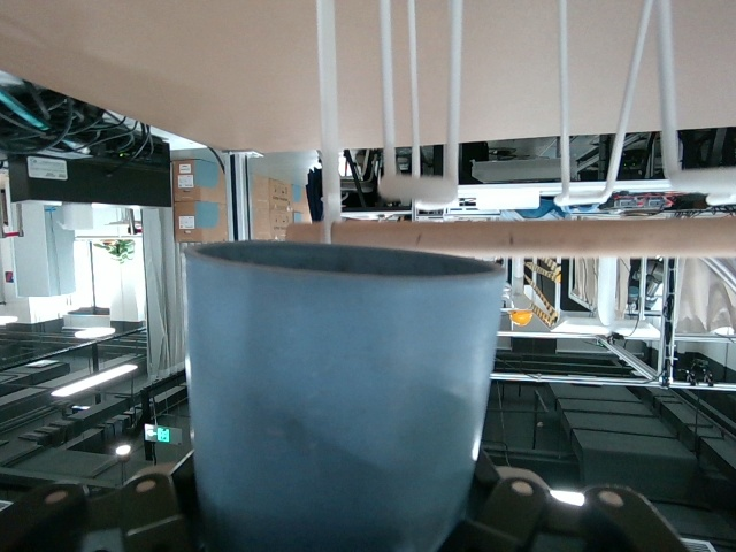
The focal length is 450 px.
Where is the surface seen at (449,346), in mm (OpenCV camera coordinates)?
(15, 13, 85)

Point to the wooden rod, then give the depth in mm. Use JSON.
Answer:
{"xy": [576, 235], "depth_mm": 153}

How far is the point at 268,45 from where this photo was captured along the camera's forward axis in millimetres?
399

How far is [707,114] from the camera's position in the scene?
25.19 inches

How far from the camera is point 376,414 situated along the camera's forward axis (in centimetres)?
8.3

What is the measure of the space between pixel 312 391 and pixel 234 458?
0.024m

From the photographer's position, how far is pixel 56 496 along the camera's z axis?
0.333 feet

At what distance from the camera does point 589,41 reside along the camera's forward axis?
39.7 centimetres

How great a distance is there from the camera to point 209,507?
0.096 m

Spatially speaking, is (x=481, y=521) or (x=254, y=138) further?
(x=254, y=138)

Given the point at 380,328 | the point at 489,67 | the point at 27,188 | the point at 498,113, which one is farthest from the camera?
the point at 27,188

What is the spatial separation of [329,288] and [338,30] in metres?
0.365

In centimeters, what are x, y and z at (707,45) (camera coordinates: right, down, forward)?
(31.0, -21.7, 40.9)

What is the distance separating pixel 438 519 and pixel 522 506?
21mm

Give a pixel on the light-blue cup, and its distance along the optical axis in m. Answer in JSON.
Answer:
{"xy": [335, 404], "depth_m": 0.081}

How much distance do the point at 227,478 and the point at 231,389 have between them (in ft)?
0.068

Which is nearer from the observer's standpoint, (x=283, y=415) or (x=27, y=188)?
(x=283, y=415)

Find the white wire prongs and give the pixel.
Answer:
(415, 102)

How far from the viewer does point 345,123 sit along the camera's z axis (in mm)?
686

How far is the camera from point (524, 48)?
16.14 inches
